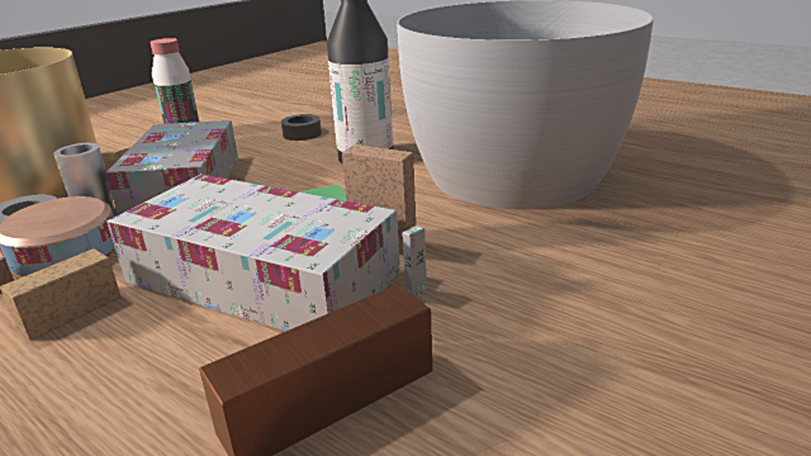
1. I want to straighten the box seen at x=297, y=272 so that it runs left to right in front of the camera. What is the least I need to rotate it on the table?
27°
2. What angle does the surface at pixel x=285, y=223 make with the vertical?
90°
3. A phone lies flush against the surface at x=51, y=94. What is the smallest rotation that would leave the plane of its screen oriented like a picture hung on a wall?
1°
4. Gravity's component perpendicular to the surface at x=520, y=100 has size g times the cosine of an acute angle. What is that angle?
86°
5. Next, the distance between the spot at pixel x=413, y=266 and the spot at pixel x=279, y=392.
0.15 metres
